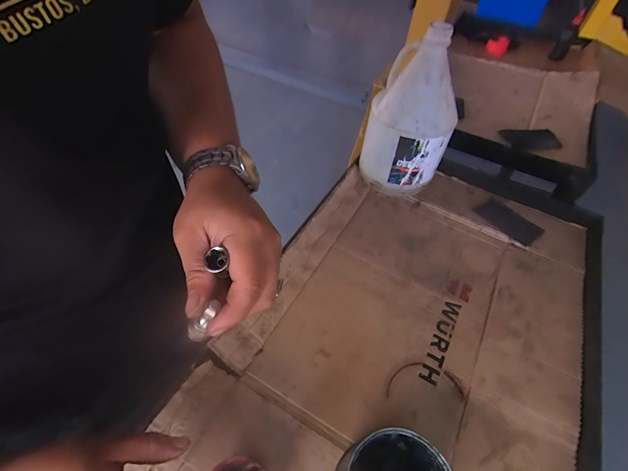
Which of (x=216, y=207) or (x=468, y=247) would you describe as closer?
(x=216, y=207)

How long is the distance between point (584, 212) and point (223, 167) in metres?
0.658

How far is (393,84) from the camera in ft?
1.823

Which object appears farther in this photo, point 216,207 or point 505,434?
point 505,434

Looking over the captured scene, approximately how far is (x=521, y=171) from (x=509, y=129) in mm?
120

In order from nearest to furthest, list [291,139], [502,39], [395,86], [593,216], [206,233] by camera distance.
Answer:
1. [206,233]
2. [395,86]
3. [593,216]
4. [502,39]
5. [291,139]

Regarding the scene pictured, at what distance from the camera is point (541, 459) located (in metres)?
0.384

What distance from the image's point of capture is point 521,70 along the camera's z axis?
3.025 ft

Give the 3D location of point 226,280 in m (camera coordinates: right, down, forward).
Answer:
(-0.063, 0.032, 0.235)

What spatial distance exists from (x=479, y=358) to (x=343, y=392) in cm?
19.9

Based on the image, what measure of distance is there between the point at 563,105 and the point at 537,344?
0.709m

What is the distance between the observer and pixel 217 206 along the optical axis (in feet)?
0.796

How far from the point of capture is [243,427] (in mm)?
385

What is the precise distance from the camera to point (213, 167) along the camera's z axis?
0.281 metres

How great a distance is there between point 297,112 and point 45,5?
2.328 meters

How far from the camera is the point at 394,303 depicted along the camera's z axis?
1.672 feet

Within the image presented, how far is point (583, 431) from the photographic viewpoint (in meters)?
0.393

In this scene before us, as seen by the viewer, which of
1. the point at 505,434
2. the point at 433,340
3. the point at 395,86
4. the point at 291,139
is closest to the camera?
the point at 505,434

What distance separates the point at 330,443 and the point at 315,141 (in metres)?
2.184

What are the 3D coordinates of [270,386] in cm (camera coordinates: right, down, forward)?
(-5.6, 19.4, 42.2)

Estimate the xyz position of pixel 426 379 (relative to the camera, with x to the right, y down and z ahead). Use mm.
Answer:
(152, 194, 442)

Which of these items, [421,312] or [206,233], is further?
[421,312]

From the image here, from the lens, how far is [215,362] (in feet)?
1.386
